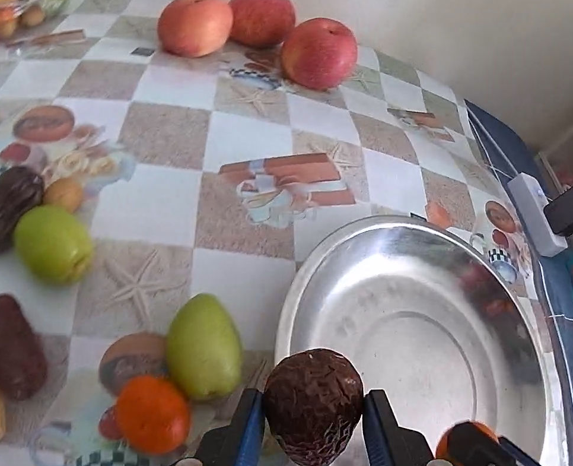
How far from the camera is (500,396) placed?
0.237 metres

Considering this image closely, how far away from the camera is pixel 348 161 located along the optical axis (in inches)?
11.96

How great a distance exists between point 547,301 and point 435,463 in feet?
1.201

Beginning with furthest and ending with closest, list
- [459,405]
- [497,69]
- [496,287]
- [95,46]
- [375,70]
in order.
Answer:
1. [497,69]
2. [375,70]
3. [95,46]
4. [496,287]
5. [459,405]

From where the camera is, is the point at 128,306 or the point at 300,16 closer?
the point at 128,306

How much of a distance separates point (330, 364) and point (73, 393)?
0.135 m

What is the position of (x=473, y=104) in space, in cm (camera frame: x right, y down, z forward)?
(31.4, -23.9, 55.0)

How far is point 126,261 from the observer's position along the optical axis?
19.9 cm

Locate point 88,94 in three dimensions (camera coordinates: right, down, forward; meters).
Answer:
(-0.161, -0.120, 0.253)

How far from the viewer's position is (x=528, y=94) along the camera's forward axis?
1.709 feet

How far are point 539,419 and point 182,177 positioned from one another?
12.85 inches

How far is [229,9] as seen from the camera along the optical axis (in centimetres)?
31.1

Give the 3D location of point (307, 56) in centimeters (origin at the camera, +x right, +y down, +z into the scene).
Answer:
(1.8, -17.4, 32.7)

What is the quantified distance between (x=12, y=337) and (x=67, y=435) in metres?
0.055

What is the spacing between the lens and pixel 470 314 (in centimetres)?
26.9

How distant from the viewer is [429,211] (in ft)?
1.040

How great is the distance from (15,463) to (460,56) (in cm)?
67.6

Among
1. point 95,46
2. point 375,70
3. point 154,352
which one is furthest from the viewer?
point 375,70

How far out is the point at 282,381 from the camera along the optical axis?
0.334 ft

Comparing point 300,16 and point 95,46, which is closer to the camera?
point 95,46

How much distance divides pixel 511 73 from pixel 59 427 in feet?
2.341

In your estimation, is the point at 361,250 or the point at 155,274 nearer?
the point at 155,274

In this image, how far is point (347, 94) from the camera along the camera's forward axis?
1.272 feet
